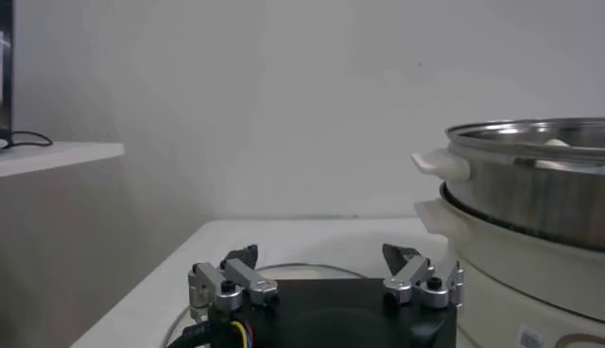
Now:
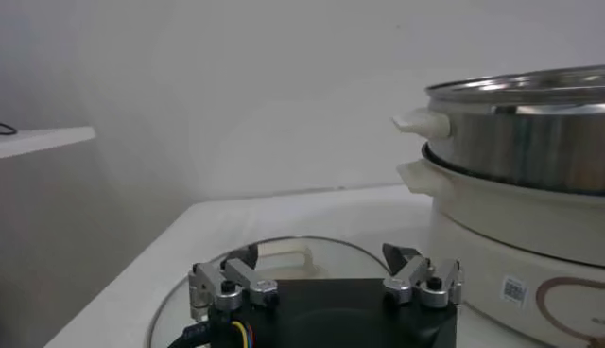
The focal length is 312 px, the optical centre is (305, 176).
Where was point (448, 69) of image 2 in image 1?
[467, 108]
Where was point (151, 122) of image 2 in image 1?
[176, 141]
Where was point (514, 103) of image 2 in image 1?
[534, 157]
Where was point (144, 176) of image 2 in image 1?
[163, 192]
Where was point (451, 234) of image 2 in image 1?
[466, 276]
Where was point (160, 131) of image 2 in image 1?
[183, 150]
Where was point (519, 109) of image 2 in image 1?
[538, 162]
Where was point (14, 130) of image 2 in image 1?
[50, 142]
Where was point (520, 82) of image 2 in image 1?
[540, 128]
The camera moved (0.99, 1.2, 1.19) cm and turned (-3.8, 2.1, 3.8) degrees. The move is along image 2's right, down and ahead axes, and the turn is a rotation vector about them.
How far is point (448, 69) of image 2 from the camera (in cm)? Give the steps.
In image 1: (467, 108)
Lens distortion: small
With the camera's turn undone = (467, 108) rotated by (3.8, -2.1, -3.8) degrees = (450, 77)
Shift in y = 77 - 69 = 8 px, too small to triangulate
Depth by eye: about 61.7 cm
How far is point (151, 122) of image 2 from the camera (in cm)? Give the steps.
In image 1: (176, 141)
Lens distortion: small
With the camera's turn undone = (176, 141) rotated by (3.8, -2.1, -3.8) degrees = (158, 128)
Shift in x = 158 - 151 = 7 px, too small to triangulate
Depth by eye: about 67.6 cm
